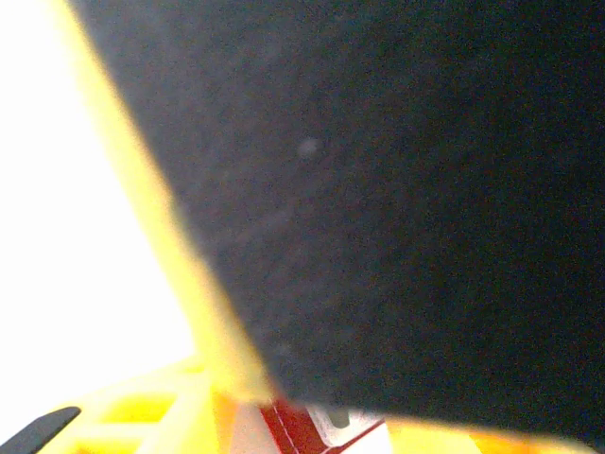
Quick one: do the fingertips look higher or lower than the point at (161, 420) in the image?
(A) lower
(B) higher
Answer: (B) higher
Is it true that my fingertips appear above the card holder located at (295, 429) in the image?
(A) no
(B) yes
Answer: (B) yes
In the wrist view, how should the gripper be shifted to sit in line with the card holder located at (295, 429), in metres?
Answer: left: 0.004 meters, down: 0.019 meters
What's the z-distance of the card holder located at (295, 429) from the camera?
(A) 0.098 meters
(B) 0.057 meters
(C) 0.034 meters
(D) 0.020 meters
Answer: (A) 0.098 meters
